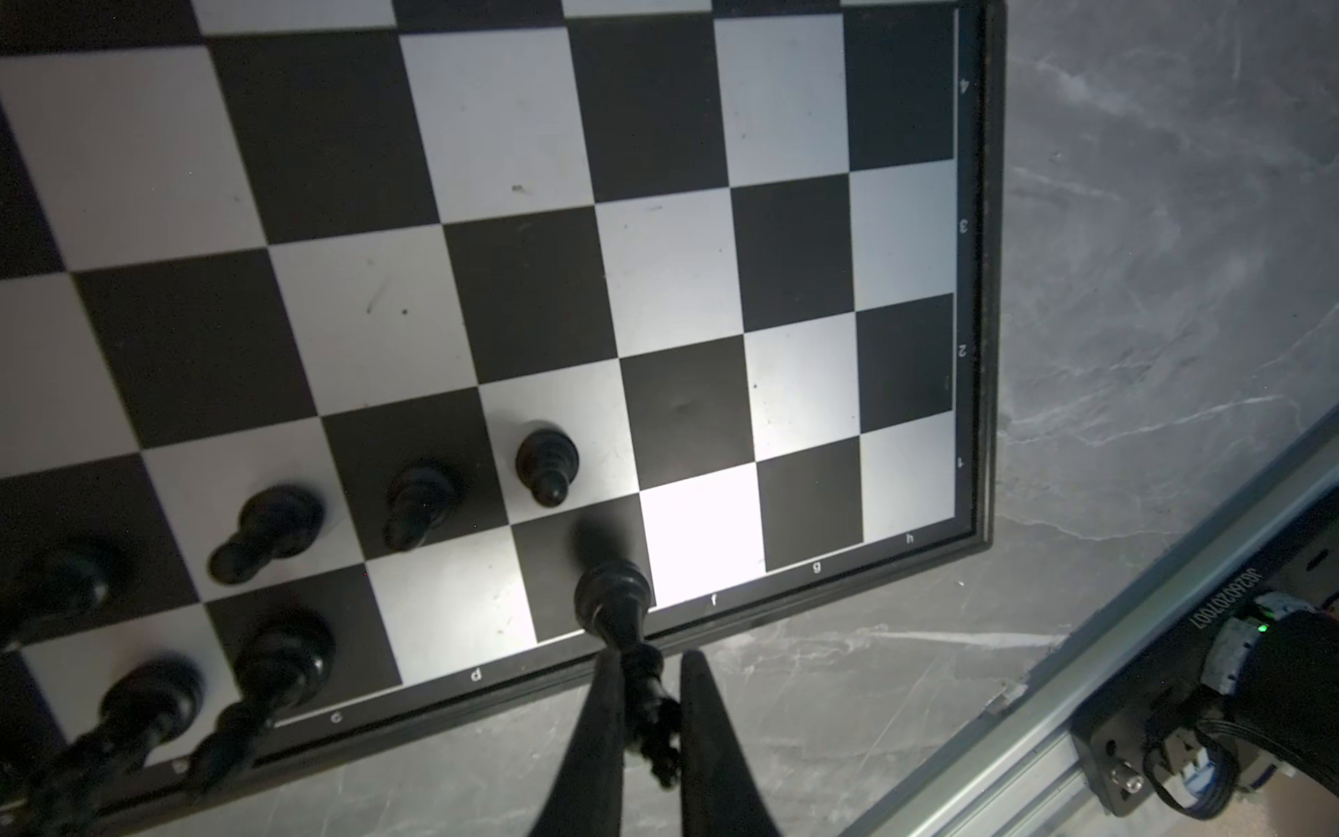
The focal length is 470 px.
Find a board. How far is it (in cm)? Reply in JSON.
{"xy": [379, 236], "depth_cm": 10.5}
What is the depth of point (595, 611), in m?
0.119
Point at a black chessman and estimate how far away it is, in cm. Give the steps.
Location: (281, 518)
Opposite edges: (247, 501), (277, 560)
Span in pixels = √((277 - 247)² + (560 - 501)²) = 66 px
Physical span ≈ 1.4 cm
Distance from the camera = focal length · physical span / span in pixels = 470 · 1.4 / 66 = 10.0 cm
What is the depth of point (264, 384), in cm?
10.6
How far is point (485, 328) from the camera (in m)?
0.114
